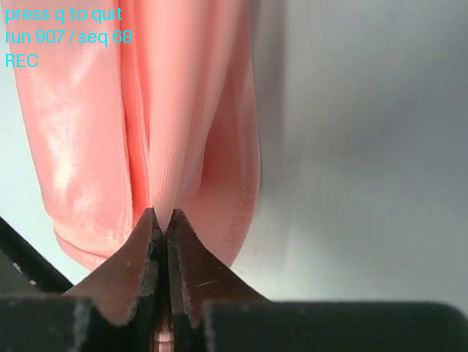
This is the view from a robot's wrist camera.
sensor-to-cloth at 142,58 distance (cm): 16.4
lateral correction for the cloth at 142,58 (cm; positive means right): -0.8
